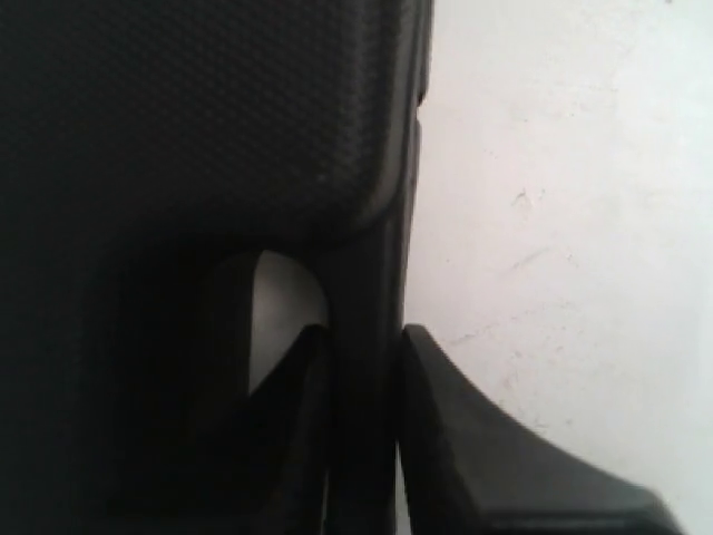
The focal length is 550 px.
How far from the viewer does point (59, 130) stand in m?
0.084

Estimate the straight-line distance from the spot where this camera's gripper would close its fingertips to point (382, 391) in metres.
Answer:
0.027

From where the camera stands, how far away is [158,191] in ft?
0.270

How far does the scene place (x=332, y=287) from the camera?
0.095m

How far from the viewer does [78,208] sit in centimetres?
8.4

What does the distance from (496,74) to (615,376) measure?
7.7 centimetres

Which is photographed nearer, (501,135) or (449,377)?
(449,377)

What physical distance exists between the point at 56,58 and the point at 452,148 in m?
0.085

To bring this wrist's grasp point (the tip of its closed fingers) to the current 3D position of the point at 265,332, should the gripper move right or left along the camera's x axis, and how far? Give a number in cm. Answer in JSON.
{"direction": "left", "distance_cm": 2.5}

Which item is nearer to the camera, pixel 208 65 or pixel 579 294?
pixel 208 65

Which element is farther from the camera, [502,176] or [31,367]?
[502,176]

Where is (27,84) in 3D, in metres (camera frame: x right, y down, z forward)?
(-0.050, -0.024, 0.084)

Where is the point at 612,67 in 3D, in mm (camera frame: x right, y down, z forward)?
(58, -40, 125)

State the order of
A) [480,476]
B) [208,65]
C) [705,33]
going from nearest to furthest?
[480,476] → [208,65] → [705,33]

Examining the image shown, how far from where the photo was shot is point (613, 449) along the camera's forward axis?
0.134 metres

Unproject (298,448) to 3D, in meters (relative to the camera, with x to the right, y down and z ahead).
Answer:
(-0.007, 0.026, 0.070)

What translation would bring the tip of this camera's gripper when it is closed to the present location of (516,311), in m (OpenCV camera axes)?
(0.038, -0.017, 0.014)

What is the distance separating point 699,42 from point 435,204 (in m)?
0.067

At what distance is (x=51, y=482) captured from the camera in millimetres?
90

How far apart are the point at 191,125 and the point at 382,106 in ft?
0.093

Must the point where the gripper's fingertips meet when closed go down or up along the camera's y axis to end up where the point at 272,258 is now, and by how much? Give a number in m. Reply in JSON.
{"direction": "up", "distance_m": 0.030}

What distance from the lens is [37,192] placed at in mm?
84

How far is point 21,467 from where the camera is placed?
0.090 m

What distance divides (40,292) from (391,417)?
5.7 centimetres

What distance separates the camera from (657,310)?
0.129 m

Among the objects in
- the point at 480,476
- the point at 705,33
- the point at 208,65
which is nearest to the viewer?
the point at 480,476
